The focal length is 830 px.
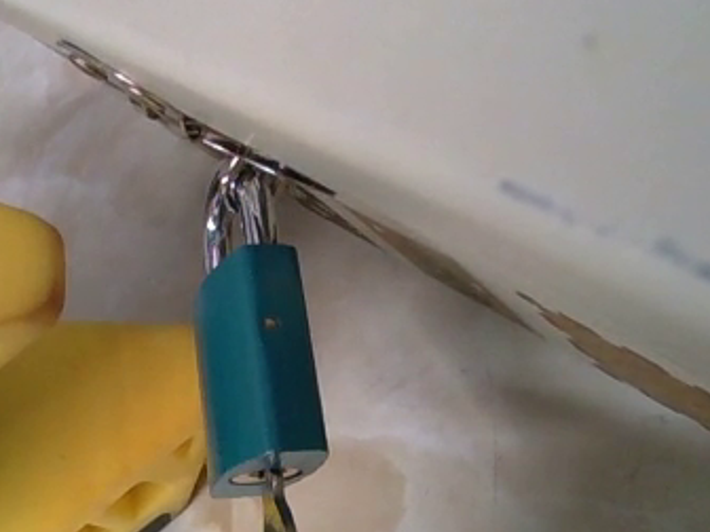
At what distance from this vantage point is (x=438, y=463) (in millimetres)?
130

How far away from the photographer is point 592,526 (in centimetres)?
11.2

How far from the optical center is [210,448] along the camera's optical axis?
92 millimetres

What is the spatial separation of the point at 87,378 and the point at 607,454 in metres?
0.090

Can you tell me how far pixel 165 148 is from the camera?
0.222 m

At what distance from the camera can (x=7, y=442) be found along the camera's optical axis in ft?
0.491

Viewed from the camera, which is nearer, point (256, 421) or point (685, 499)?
point (256, 421)

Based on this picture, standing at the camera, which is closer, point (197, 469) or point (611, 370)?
point (611, 370)

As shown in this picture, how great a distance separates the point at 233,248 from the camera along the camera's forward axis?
0.096m

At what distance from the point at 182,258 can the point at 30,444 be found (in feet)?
0.203

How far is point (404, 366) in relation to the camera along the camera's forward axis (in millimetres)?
142

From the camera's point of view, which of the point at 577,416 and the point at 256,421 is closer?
the point at 256,421

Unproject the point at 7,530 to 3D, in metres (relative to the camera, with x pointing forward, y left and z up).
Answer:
(0.142, 0.062, -0.047)

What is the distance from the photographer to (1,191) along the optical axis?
28.3 cm

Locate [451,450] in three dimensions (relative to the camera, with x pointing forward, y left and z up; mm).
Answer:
(130, -15, -29)

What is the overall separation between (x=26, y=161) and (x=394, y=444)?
0.198 metres

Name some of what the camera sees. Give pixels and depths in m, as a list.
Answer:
- padlock (258, 368): 0.088 m

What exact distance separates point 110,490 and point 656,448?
8.6cm
